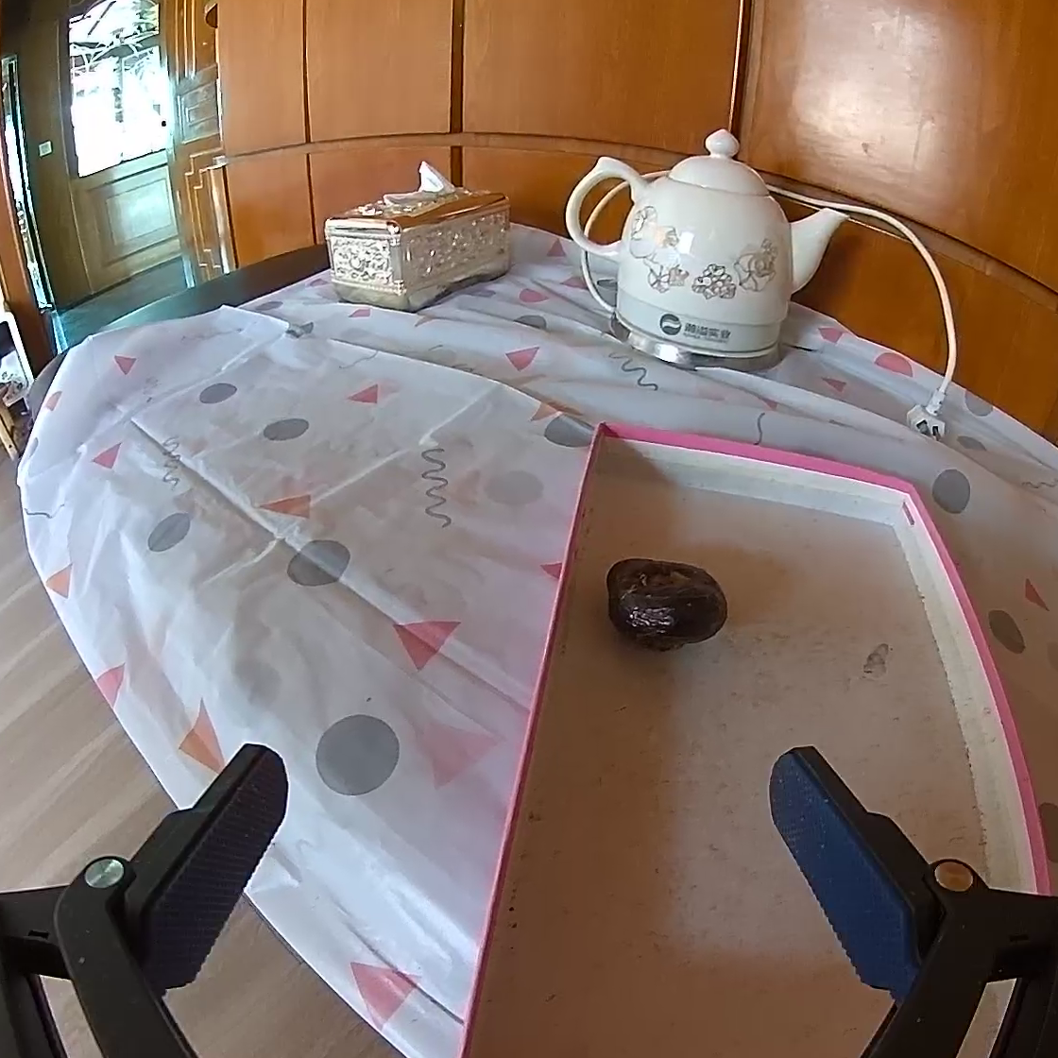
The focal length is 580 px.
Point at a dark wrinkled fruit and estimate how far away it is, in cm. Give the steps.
Position in the image: (665, 604)
Edges: (607, 604), (726, 604)
Size in pixels = 726 - 607 = 119 px
Physical size ≈ 4.5 cm
Depth = focal length * physical size / size in pixels = 580 * 4.5 / 119 = 21.9 cm
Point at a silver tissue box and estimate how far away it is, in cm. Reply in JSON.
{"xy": [402, 249], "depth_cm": 46.3}
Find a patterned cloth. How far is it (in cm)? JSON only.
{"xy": [298, 514], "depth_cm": 28.3}
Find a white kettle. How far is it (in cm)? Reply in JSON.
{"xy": [712, 263], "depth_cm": 37.0}
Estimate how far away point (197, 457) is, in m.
0.323
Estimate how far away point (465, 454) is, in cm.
32.6
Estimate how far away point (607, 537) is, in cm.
27.2
